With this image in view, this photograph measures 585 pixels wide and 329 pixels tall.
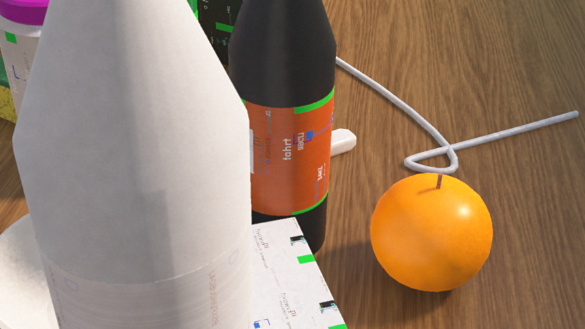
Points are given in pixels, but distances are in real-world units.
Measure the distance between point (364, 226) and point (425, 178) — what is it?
77 millimetres

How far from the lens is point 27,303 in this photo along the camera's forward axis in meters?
0.40

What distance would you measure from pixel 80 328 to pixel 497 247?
0.30 metres

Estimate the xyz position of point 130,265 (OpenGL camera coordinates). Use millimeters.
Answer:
(-50, -31, -219)

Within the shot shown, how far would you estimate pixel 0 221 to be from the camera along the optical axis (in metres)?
0.48

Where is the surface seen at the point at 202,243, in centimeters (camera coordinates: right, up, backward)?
(-2.9, -2.5, -22.6)

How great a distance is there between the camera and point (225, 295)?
0.813 ft

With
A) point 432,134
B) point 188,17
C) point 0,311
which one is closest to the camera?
point 188,17

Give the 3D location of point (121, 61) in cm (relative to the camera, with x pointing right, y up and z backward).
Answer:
(-4.7, 2.9, -19.5)

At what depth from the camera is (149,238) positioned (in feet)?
0.70

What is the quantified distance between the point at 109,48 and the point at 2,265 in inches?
9.96

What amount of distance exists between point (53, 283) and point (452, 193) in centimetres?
23.8

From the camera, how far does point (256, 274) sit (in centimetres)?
38.4

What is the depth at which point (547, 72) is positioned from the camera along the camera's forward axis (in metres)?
0.66

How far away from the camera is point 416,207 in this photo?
39.8cm

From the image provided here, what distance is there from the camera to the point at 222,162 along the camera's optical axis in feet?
0.71

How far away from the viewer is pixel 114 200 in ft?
0.67

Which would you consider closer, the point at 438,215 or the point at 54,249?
the point at 54,249

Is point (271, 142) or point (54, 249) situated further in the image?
point (271, 142)

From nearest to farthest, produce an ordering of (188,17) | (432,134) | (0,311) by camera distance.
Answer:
(188,17) → (0,311) → (432,134)
